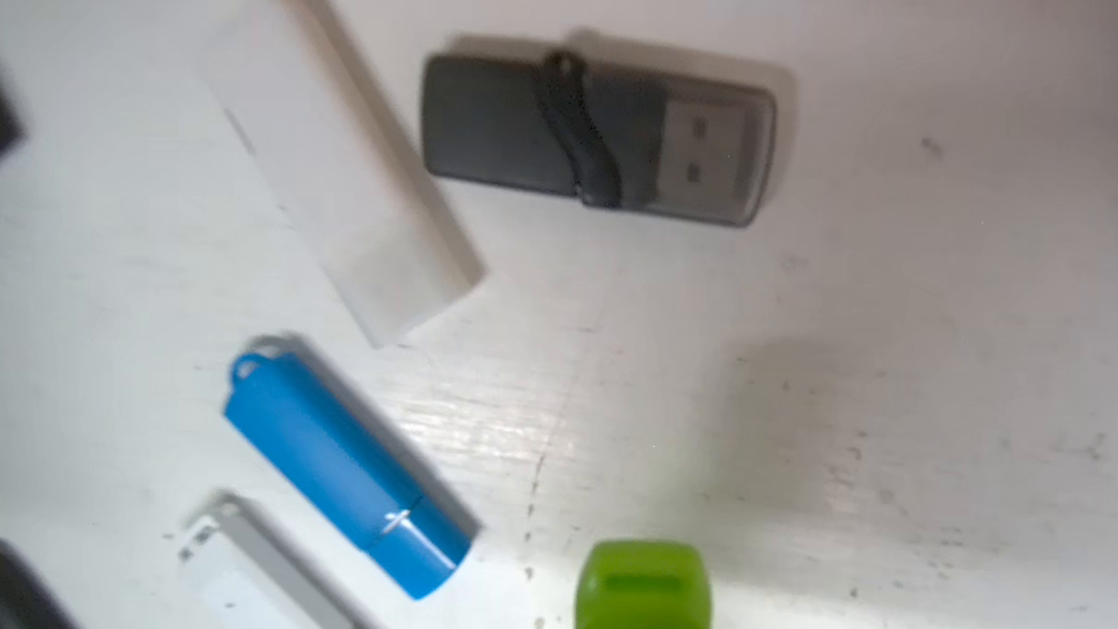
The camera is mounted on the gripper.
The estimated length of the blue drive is 5.4 centimetres.
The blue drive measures 1.7 centimetres across.
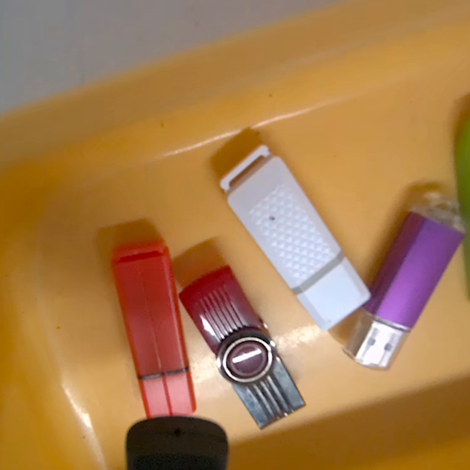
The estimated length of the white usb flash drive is 5.5 centimetres.
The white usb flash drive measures 1.8 centimetres across.
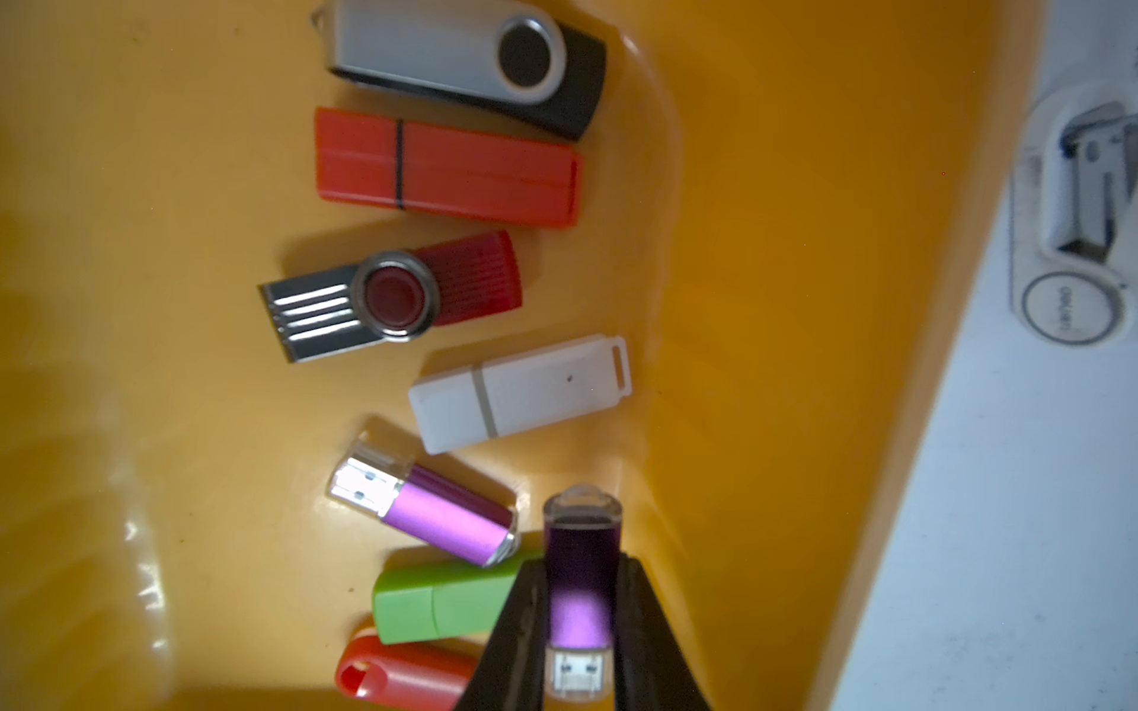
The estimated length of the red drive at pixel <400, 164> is 5.5 centimetres.
